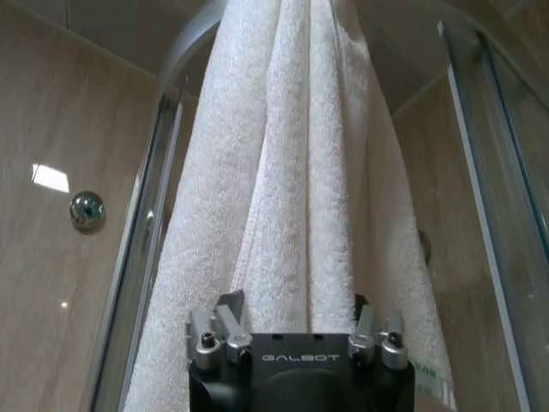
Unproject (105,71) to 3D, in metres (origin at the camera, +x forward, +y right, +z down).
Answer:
(0.952, -0.586, -0.356)

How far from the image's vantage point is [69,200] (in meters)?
0.807

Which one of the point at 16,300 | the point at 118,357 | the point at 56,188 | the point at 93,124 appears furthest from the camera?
the point at 93,124

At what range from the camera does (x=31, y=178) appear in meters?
0.782

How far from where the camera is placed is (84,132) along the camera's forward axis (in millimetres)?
874

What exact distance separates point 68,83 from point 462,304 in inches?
50.20

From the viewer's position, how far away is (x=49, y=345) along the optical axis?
0.710m

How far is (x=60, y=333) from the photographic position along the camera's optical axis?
2.379ft

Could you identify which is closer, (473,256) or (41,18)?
(473,256)

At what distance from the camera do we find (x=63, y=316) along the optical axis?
73.8cm

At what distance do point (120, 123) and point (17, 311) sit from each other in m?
0.487

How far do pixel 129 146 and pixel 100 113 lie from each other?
4.65 inches

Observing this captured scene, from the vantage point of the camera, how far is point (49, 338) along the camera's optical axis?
28.10 inches

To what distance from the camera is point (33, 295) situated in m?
0.723

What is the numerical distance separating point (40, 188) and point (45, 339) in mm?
312

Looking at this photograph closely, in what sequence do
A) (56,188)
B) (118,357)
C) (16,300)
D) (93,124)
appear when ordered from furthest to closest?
(93,124), (56,188), (16,300), (118,357)

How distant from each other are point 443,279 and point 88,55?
1.253 meters

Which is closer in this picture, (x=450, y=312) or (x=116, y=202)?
(x=450, y=312)

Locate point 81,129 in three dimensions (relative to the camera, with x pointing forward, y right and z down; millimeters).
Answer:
(873, -610, -191)

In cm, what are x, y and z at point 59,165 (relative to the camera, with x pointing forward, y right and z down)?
(82.2, -64.0, -10.0)

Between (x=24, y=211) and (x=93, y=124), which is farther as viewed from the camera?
(x=93, y=124)

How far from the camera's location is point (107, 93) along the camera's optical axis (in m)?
0.936

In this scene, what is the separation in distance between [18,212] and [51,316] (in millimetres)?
232
